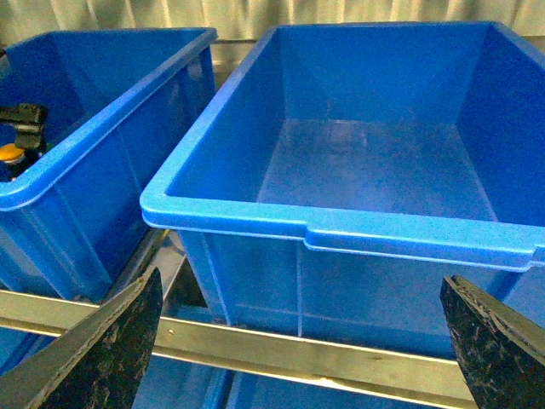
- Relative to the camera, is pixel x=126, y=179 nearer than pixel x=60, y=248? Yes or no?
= No
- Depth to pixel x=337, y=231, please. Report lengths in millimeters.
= 184
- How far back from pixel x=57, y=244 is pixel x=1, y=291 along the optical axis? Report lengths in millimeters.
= 60
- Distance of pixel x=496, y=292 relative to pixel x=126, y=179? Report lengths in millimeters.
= 364
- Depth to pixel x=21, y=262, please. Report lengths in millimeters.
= 328
